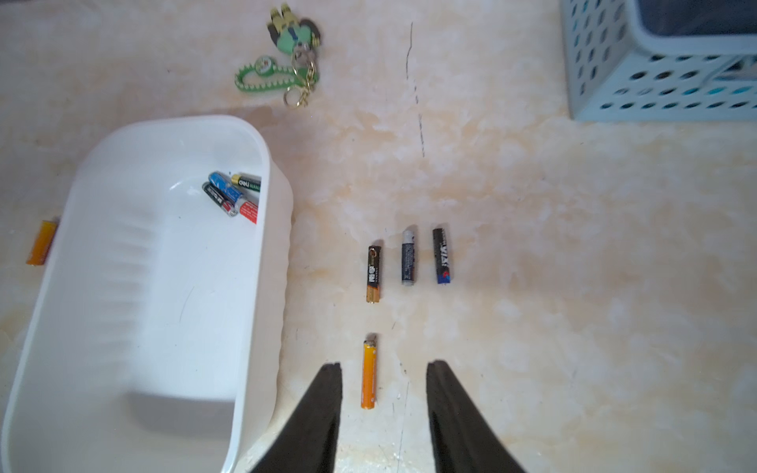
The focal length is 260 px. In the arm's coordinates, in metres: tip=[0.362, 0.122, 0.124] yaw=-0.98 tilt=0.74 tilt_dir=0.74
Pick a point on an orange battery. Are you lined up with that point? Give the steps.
Orange battery: pixel (369, 345)
Where the gripper would land if it went straight down: (401, 343)
Error right in the picture ≈ -0.025 m
Error up in the picture ≈ -0.001 m
Picture right, in the arm's axes = (cos(yaw), sin(yaw)) = (cos(-0.98), sin(-0.98)) = (0.557, -0.830)
Picture up, in the arm's axes = (-sin(yaw), cos(yaw)) = (0.830, 0.557)
Move = error right * picture right + error up * picture up = -0.025 * (0.557, -0.830) + (-0.001) * (0.830, 0.557) = (-0.015, 0.020) m
New position = tip + move = (0.362, 0.122) + (-0.015, 0.020) = (0.347, 0.142) m
Distance to move = sqrt((-0.015)^2 + 0.020^2) = 0.025 m
Lined up (within 0.02 m)? 0.025 >= 0.02, so no
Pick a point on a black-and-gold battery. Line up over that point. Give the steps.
Black-and-gold battery: pixel (374, 250)
Where the gripper would land if it went straight down: (401, 343)
Error right in the picture ≈ -0.021 m
Error up in the picture ≈ 0.069 m
Picture right, in the arm's axes = (cos(yaw), sin(yaw)) = (cos(-0.98), sin(-0.98)) = (0.557, -0.830)
Picture up, in the arm's axes = (-sin(yaw), cos(yaw)) = (0.830, 0.557)
Move = error right * picture right + error up * picture up = -0.021 * (0.557, -0.830) + 0.069 * (0.830, 0.557) = (0.046, 0.056) m
New position = tip + move = (0.362, 0.122) + (0.046, 0.056) = (0.408, 0.178) m
Distance to move = sqrt(0.046^2 + 0.056^2) = 0.072 m
Lined up before moving (within 0.02 m)? 0.072 >= 0.02, so no
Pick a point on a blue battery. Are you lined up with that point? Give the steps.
Blue battery: pixel (217, 178)
Where the gripper would land if it went straight down: (401, 343)
Error right in the picture ≈ -0.176 m
Error up in the picture ≈ 0.136 m
Picture right, in the arm's axes = (cos(yaw), sin(yaw)) = (cos(-0.98), sin(-0.98)) = (0.557, -0.830)
Picture up, in the arm's axes = (-sin(yaw), cos(yaw)) = (0.830, 0.557)
Move = error right * picture right + error up * picture up = -0.176 * (0.557, -0.830) + 0.136 * (0.830, 0.557) = (0.015, 0.222) m
New position = tip + move = (0.362, 0.122) + (0.015, 0.222) = (0.377, 0.344) m
Distance to move = sqrt(0.015^2 + 0.222^2) = 0.223 m
Lined up (within 0.02 m)? 0.223 >= 0.02, so no
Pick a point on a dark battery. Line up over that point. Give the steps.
Dark battery: pixel (440, 240)
Where the gripper would land if it went straight down: (401, 343)
Error right in the picture ≈ 0.033 m
Error up in the picture ≈ 0.076 m
Picture right, in the arm's axes = (cos(yaw), sin(yaw)) = (cos(-0.98), sin(-0.98)) = (0.557, -0.830)
Picture up, in the arm's axes = (-sin(yaw), cos(yaw)) = (0.830, 0.557)
Move = error right * picture right + error up * picture up = 0.033 * (0.557, -0.830) + 0.076 * (0.830, 0.557) = (0.081, 0.015) m
New position = tip + move = (0.362, 0.122) + (0.081, 0.015) = (0.443, 0.137) m
Distance to move = sqrt(0.081^2 + 0.015^2) = 0.082 m
Lined up before moving (within 0.02 m)? 0.082 >= 0.02, so no
